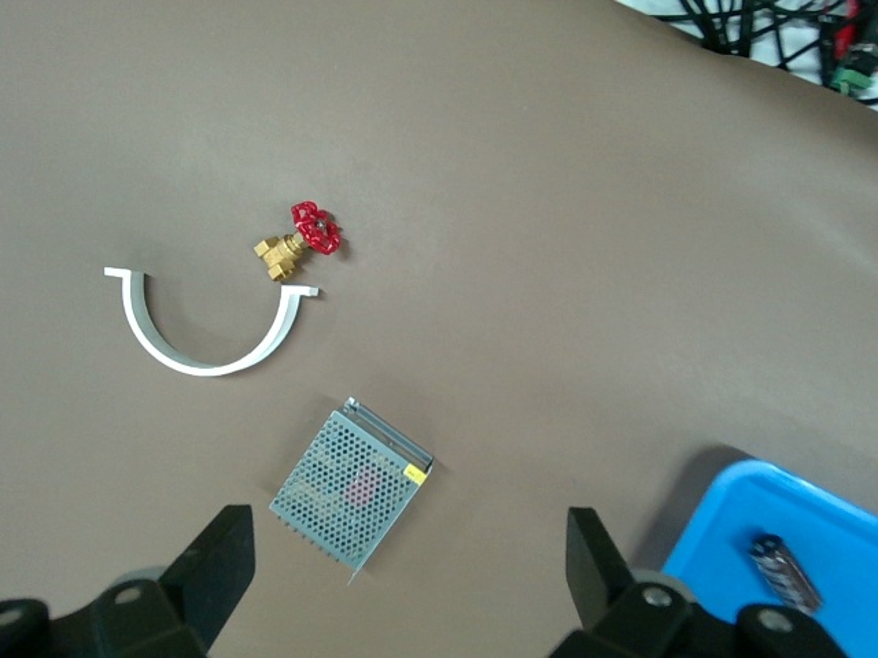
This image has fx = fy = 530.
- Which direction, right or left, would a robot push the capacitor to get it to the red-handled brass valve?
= left
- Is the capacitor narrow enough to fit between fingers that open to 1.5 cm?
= No.
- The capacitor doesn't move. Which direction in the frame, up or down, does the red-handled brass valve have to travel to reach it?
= down
